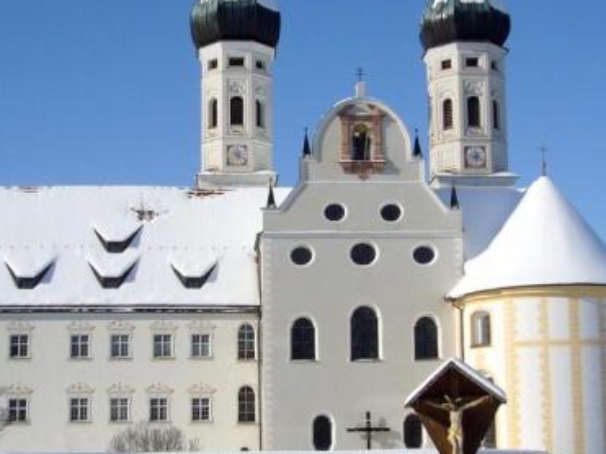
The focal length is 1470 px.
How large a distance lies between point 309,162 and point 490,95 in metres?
11.3

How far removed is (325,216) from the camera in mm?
50783

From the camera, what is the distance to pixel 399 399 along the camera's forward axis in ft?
162

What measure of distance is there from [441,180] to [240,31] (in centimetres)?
1014

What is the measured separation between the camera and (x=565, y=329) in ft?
157

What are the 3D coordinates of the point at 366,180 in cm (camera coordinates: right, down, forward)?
(221, -161, 5098)

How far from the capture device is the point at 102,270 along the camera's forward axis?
2068 inches

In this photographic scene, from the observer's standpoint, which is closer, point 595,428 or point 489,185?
point 595,428

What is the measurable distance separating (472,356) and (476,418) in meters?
25.5

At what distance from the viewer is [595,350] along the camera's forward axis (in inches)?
1881

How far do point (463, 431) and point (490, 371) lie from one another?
984 inches

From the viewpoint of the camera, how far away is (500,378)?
47.9 m

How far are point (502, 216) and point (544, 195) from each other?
3184mm

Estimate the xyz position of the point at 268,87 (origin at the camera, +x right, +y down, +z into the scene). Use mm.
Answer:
(-1388, -5647, 59494)

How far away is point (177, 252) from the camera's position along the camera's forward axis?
175 feet

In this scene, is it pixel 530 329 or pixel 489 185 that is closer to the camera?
pixel 530 329

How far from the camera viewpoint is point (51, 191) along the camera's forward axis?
185 ft

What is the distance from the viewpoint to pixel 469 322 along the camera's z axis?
162 ft

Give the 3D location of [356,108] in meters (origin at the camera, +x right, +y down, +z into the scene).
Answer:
(1.87, -4.11, 51.08)

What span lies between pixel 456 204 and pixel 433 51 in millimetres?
10679
